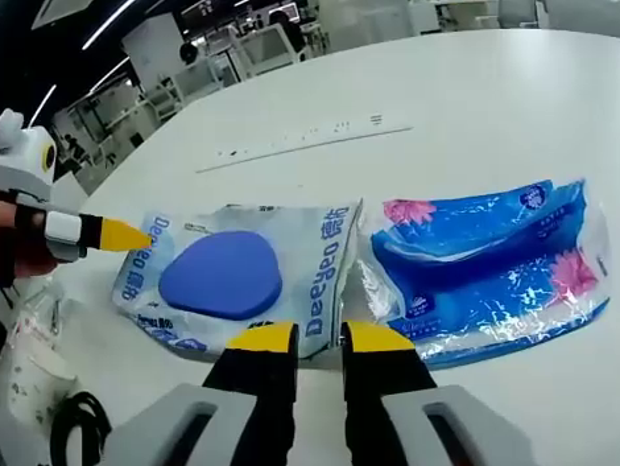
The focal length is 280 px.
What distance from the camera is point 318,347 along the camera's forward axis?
0.129m

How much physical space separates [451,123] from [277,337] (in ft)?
0.875

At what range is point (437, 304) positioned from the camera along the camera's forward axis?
5.09 inches

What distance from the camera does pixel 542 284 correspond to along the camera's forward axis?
0.108 meters

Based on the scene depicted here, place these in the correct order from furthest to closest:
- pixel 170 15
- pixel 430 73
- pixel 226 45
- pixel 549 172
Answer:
1. pixel 170 15
2. pixel 226 45
3. pixel 430 73
4. pixel 549 172

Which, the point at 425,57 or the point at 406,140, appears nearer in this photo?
the point at 406,140

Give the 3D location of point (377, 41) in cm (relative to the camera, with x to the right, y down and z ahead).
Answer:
(34.9, -95.9, 114.2)

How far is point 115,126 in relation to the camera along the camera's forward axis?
3695 millimetres

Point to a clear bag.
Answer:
[33,351]

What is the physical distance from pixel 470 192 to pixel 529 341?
11.9cm

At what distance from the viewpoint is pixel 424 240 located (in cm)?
15.6

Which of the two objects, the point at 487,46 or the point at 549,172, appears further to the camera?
the point at 487,46

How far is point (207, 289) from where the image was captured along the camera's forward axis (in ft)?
0.601

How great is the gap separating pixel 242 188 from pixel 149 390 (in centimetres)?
22.0

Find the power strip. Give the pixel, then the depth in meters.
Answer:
[300, 137], 0.334 meters

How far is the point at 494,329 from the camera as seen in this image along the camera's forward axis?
109 millimetres

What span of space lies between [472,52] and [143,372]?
2.281 ft

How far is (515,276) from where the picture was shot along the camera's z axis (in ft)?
0.387

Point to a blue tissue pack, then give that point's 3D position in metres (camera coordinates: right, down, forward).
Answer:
[491,259], at (0.091, 0.016, 0.119)

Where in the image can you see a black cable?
(75, 428)

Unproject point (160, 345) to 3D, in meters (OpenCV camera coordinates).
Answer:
(-0.111, 0.087, 0.175)
